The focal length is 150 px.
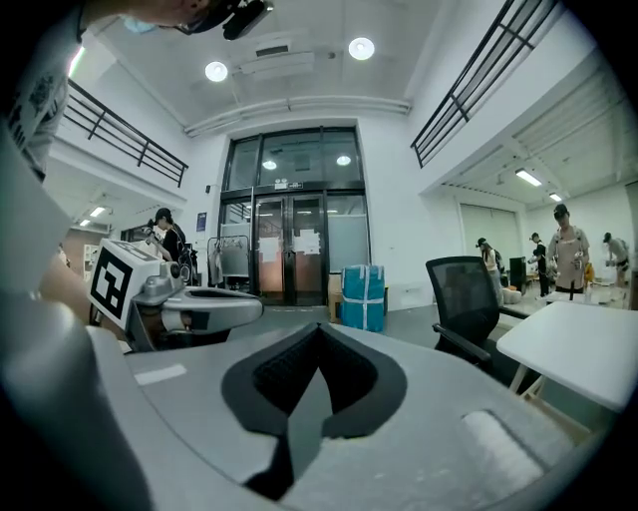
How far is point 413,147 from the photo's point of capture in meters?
2.686

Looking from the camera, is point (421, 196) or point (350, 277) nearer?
point (350, 277)

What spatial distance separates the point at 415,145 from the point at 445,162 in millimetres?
1196

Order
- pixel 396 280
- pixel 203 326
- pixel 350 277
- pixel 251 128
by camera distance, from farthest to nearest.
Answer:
pixel 251 128 > pixel 396 280 > pixel 350 277 > pixel 203 326

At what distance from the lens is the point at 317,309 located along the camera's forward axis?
2.727m

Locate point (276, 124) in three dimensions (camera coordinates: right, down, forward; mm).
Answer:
(-1005, -3085, 2955)

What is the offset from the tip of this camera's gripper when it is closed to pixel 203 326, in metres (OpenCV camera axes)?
(-0.100, 0.017, 0.008)

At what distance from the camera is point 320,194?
3067 mm

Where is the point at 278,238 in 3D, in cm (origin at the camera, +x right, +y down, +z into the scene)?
(-82.7, -30.0, 309.2)

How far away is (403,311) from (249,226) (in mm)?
3469

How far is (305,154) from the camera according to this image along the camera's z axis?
3222 mm

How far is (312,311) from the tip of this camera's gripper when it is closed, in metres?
2.741

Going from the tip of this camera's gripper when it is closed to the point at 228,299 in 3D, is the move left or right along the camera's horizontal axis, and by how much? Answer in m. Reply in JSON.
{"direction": "left", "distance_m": 0.085}

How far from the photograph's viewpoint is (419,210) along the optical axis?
8.796 feet

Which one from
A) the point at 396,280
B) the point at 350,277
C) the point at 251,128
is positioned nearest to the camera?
the point at 350,277

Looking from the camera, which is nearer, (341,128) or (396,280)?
(396,280)

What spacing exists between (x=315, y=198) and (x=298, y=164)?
1.001 m

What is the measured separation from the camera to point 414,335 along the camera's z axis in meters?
1.515

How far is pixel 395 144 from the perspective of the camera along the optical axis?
9.056 feet

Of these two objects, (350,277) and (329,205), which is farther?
(329,205)

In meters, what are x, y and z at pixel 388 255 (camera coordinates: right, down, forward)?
(1.298, 0.065, 2.679)

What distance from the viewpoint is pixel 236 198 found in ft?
10.417

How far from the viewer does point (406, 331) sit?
1652 mm

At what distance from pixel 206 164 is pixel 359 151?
378.0cm

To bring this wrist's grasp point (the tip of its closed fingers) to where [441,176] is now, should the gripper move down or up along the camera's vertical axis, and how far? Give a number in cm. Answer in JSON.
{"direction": "up", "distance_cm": 133.9}

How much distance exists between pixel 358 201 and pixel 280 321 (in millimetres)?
2750

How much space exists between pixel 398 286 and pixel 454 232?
1.827 m
